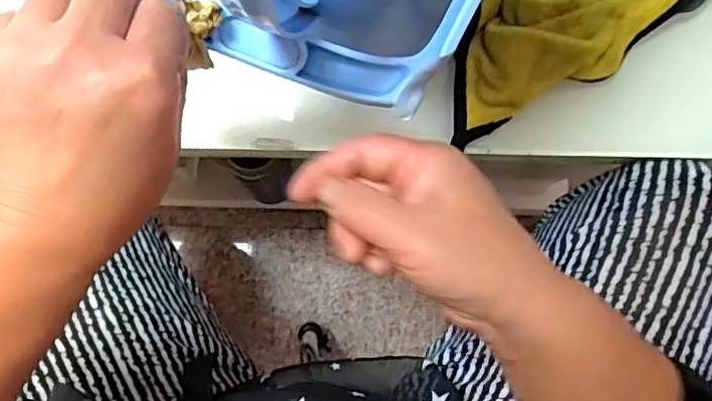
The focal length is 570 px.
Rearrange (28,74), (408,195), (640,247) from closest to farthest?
(28,74)
(408,195)
(640,247)

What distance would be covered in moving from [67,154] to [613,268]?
1.117ft

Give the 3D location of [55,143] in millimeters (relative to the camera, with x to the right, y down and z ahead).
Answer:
(-111, -21, 204)

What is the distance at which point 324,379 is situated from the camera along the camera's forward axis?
0.425m

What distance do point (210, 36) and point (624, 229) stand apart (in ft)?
0.972

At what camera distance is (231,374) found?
0.461 meters

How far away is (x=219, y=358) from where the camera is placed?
1.512ft

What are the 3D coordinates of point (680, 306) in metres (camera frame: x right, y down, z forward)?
(0.204, 0.067, 0.373)

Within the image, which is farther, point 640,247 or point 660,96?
point 660,96

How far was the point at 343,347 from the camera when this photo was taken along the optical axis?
0.807 m

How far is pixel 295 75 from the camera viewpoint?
0.300 m

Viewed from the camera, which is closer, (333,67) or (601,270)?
(333,67)

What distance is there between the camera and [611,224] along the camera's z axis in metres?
0.407

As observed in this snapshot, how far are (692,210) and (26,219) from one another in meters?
0.387

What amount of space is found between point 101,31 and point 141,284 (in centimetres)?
26.8

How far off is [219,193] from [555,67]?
0.440 meters

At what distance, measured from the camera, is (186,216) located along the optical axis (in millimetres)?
828

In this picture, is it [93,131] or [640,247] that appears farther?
[640,247]

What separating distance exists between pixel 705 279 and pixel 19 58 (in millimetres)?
399

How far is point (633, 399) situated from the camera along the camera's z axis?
0.243 metres

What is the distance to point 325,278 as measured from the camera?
819 millimetres

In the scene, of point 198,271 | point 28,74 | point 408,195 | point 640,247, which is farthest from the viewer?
point 198,271

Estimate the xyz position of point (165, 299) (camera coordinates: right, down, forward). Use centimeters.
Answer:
(-15.3, 8.0, 44.4)
